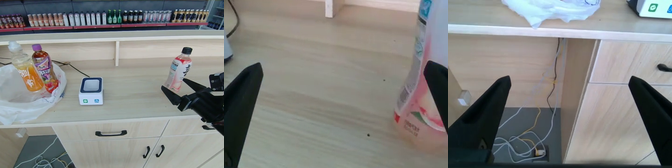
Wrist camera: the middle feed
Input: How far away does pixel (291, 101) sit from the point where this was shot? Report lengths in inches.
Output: ~11.0 inches
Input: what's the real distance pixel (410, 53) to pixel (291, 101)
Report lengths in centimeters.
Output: ~22.2 centimeters
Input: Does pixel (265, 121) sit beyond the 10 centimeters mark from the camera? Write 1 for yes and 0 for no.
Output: 1
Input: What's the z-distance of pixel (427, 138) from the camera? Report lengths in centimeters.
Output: ~20.6 centimeters
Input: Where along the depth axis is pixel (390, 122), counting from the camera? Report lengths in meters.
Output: ~0.253 meters
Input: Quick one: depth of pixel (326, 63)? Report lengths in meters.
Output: ~0.346 meters
